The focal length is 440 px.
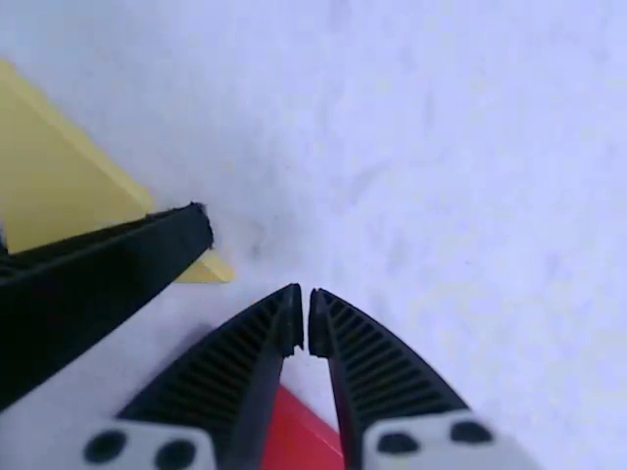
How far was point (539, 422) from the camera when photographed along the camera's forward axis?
0.148 meters

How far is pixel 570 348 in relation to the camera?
0.140 metres

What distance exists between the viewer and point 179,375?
0.297 feet

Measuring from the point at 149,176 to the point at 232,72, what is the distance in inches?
1.58

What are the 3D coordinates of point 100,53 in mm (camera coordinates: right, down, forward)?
(-63, -52, 126)

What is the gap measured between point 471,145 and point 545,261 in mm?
42

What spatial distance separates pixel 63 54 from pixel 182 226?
6.1cm

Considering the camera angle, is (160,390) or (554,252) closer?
(160,390)

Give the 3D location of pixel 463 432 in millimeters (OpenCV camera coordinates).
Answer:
(23, 33, 74)

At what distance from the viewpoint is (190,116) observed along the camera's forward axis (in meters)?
0.129

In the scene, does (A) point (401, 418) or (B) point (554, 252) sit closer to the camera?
(A) point (401, 418)

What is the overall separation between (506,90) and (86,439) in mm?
126

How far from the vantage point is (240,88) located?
0.126 metres

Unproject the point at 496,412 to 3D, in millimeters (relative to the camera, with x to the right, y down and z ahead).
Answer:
(57, 59, 147)

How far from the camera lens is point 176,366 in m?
0.093

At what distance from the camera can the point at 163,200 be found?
0.136m

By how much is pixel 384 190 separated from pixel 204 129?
0.184 feet

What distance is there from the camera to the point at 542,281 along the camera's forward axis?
0.445 ft

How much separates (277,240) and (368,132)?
0.140 feet

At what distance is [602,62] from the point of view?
12.0cm
